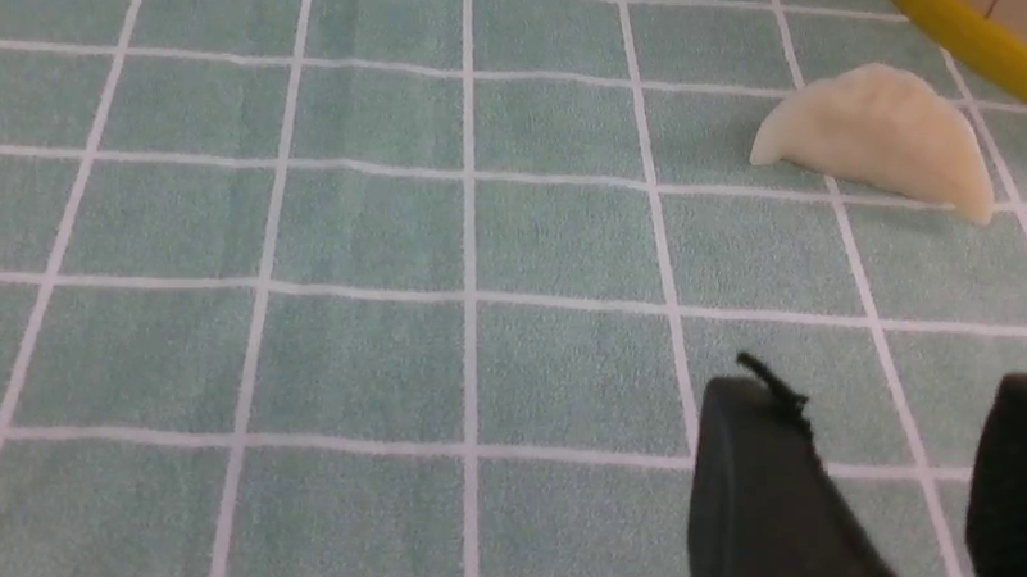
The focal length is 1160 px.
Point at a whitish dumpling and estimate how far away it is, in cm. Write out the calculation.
Pixel: (864, 127)
Endpoints: (779, 104), (981, 158)
Apparent size = sqrt((981 - 779)**2 + (158 - 104)**2) = 209 px
Actual size ~ 5.1 cm
Depth = focal length * actual size / apparent size = 1160 * 5.1 / 209 = 28.3 cm
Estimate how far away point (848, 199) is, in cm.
29.6
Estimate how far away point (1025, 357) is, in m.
0.266
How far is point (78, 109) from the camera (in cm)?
29.2
